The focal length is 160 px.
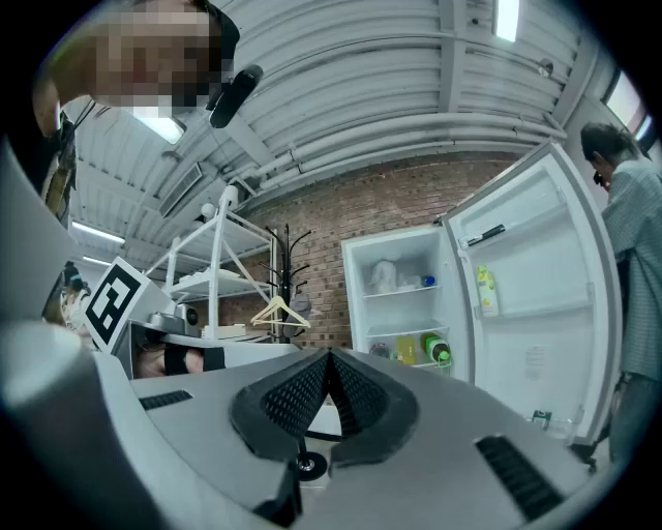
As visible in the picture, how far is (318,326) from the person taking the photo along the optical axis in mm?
1249

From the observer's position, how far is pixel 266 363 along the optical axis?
0.078m

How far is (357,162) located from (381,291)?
1.361 meters

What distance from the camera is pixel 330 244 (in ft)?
4.494

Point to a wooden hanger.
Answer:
(279, 311)

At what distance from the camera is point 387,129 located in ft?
3.352

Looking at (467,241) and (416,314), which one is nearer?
(467,241)

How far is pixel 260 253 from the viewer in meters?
1.615

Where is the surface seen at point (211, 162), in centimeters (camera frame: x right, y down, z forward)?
(-146.6, -129.9, 142.6)

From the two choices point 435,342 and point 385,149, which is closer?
point 435,342

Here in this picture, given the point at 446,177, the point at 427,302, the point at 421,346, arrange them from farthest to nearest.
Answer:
1. the point at 446,177
2. the point at 427,302
3. the point at 421,346

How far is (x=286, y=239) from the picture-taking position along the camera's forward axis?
3.321 ft

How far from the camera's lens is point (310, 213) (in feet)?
5.006

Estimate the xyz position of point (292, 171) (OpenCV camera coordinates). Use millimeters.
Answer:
(-387, -966, 1401)

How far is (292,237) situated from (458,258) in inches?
54.31

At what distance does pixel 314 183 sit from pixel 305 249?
2.597 ft

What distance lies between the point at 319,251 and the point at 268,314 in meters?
0.705

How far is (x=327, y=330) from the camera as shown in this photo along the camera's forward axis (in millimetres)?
1220
